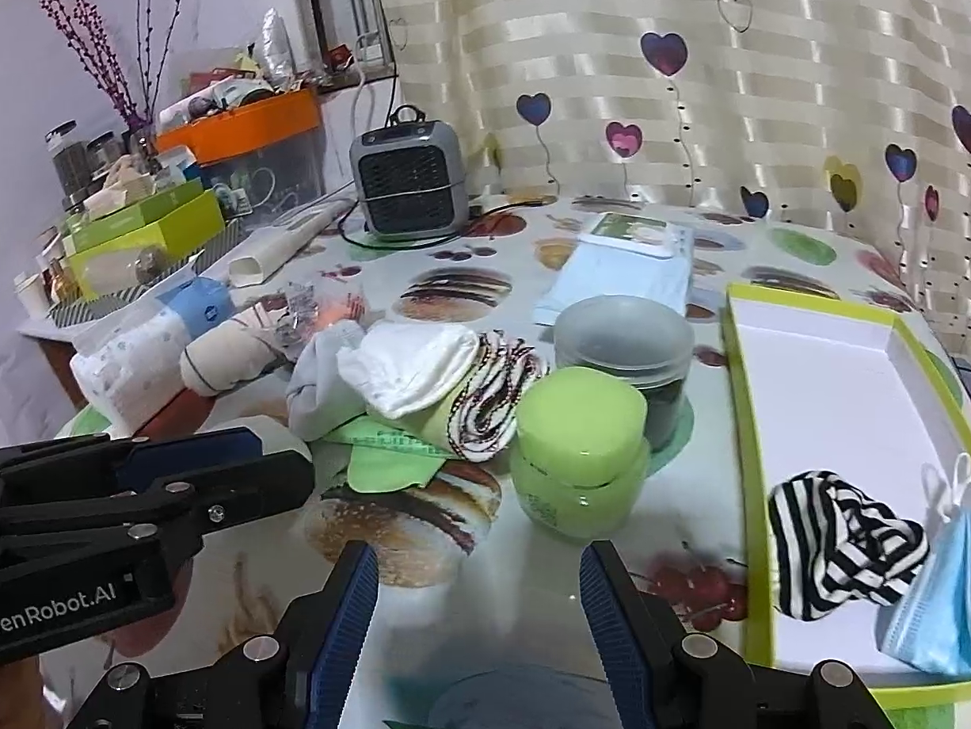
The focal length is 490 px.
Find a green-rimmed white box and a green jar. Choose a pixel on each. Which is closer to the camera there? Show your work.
Green-rimmed white box: at (835, 387), depth ≈ 25.9 cm
Green jar: at (580, 451), depth ≈ 17.2 cm
Depths: 17.2 < 25.9
Closer: green jar
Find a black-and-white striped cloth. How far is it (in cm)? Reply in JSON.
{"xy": [844, 547], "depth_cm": 14.5}
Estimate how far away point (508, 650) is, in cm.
17.7
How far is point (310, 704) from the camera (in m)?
0.068
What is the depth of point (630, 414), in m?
0.180
